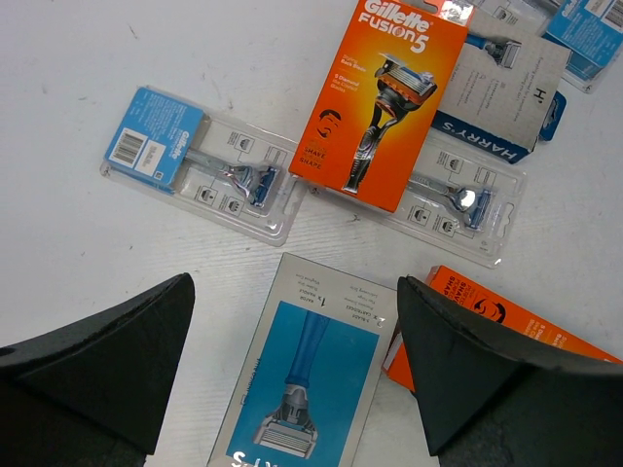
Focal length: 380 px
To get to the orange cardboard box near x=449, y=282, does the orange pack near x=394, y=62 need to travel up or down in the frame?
down
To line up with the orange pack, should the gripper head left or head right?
right
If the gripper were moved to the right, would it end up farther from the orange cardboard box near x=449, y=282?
no
